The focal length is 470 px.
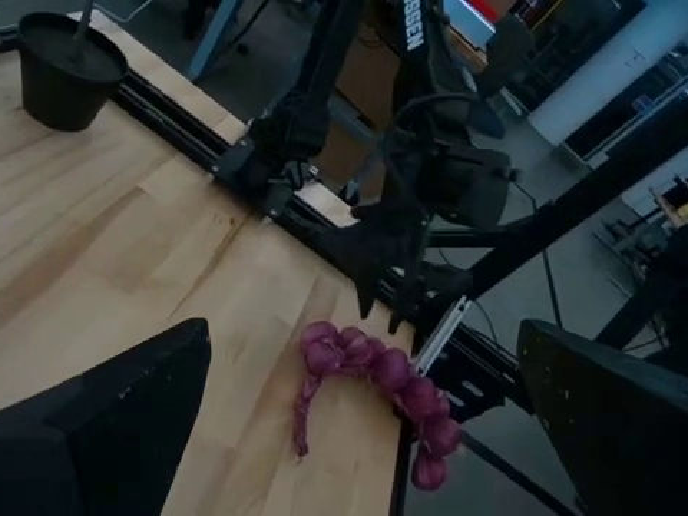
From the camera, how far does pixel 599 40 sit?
199.35 inches

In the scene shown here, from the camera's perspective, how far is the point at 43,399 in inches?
2.52

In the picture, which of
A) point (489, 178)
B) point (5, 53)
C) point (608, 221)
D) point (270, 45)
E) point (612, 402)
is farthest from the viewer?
point (608, 221)

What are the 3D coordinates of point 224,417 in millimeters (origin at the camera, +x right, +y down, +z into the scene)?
(-128, 171, 489)

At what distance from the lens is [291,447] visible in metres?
0.52

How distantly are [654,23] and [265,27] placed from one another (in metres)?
4.07

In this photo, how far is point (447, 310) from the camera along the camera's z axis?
759mm

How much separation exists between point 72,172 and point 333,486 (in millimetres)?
490

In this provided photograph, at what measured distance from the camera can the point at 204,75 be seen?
2.54 meters

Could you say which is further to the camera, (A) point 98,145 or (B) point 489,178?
(A) point 98,145

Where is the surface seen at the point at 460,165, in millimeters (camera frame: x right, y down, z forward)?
(114, -91, 461)

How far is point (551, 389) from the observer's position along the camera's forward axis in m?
0.10

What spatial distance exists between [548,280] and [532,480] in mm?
2087

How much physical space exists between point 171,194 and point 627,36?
5.87 metres

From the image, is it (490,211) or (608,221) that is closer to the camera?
(490,211)

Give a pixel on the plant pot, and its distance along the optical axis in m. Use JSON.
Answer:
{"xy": [70, 70], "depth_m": 0.519}

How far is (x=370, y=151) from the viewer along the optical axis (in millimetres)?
2582

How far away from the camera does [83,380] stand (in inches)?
2.79
